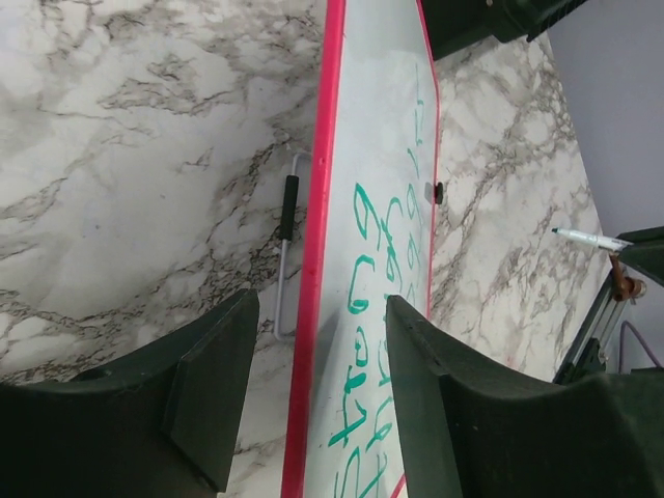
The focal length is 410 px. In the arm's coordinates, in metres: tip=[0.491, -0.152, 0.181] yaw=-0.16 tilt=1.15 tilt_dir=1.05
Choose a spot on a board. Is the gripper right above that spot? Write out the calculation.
Board: at (369, 215)
Spot straight below the gripper: (317, 305)
Offset right in the picture ≈ 0.041 m
Offset up in the picture ≈ 0.043 m
Picture right, in the arm's axes = (cos(yaw), sin(yaw)) = (cos(-0.16), sin(-0.16)) = (0.987, -0.159)
Picture up, in the arm's axes = (-sin(yaw), cos(yaw)) = (0.159, 0.987)
Move = offset right · picture right + offset up · picture up = 0.041 · (0.987, -0.159) + 0.043 · (0.159, 0.987) = (0.047, 0.036) m
Target = tip + move = (0.491, -0.152) + (0.047, 0.036) = (0.538, -0.116) m
Length of the move = √(0.047² + 0.036²) = 0.059 m
Lined up (within 0.02 m)? 0.059 ≥ 0.02, so no
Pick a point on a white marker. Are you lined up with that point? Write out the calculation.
White marker: at (598, 241)
Spot straight below the gripper: (317, 305)
Offset right in the picture ≈ 0.251 m
Offset up in the picture ≈ 0.050 m
Picture right, in the arm's axes = (cos(yaw), sin(yaw)) = (cos(-0.16), sin(-0.16)) = (0.987, -0.159)
Picture up, in the arm's axes = (-sin(yaw), cos(yaw)) = (0.159, 0.987)
Move = offset right · picture right + offset up · picture up = 0.251 · (0.987, -0.159) + 0.050 · (0.159, 0.987) = (0.256, 0.009) m
Target = tip + move = (0.491, -0.152) + (0.256, 0.009) = (0.747, -0.143) m
Length of the move = √(0.256² + 0.009²) = 0.256 m
Lined up (within 0.02 m)? 0.256 ≥ 0.02, so no
